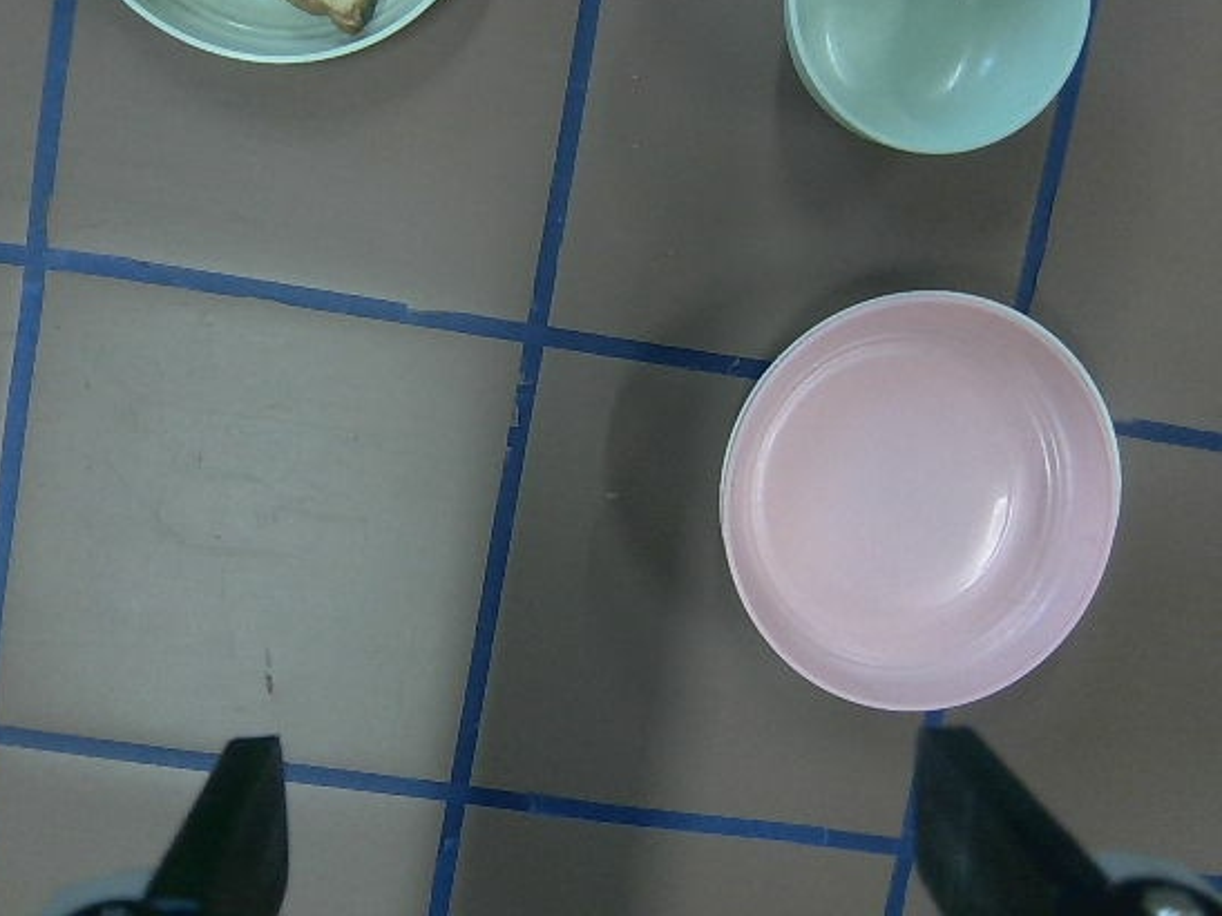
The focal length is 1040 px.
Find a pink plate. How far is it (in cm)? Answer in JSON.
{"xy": [921, 481], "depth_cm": 52.8}
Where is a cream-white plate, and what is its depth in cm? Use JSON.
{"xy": [217, 16], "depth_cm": 48.2}
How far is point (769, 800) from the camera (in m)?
0.546
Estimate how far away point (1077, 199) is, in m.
0.523
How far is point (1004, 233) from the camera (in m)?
0.523
